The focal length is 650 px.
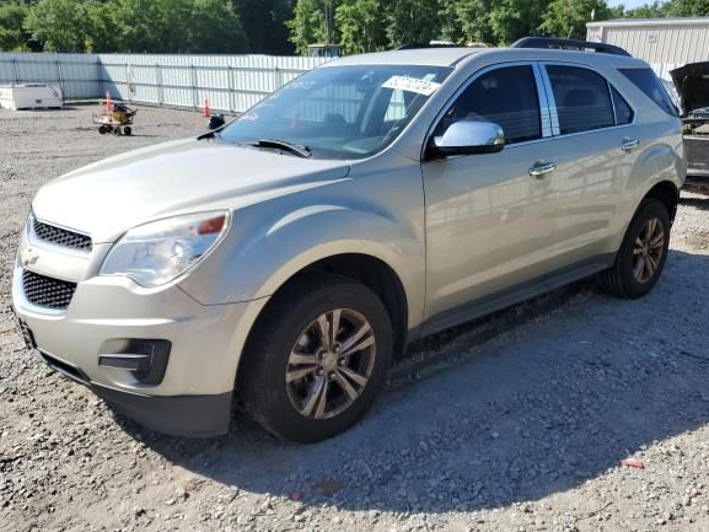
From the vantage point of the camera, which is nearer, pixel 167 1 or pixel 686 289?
pixel 686 289

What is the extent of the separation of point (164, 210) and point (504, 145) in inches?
75.6

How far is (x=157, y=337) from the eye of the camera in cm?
267

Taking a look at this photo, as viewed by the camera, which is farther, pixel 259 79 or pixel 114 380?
pixel 259 79

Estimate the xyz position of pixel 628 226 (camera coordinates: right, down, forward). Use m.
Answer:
(2.12, -0.30, 4.99)

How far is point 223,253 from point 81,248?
0.68 m

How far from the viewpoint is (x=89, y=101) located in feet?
101

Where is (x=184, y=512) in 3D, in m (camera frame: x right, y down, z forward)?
(-0.72, 1.05, 2.80)

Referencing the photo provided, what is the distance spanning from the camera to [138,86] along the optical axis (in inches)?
1148

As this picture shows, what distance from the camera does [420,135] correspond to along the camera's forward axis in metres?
3.43

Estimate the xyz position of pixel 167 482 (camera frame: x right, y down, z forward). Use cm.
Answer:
(-85, 99, 300)

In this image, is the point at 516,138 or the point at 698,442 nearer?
the point at 698,442

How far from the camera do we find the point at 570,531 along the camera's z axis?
270cm

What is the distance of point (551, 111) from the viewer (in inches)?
166

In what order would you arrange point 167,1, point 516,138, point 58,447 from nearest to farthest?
1. point 58,447
2. point 516,138
3. point 167,1

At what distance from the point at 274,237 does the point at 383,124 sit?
1102mm

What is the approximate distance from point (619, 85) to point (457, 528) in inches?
143

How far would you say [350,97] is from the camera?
3912mm

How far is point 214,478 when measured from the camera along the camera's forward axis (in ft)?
9.92

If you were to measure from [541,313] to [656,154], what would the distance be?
154 cm

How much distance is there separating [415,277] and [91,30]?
60259mm

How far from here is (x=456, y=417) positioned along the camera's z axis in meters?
3.53

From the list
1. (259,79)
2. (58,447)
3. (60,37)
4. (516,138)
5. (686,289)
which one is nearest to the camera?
(58,447)
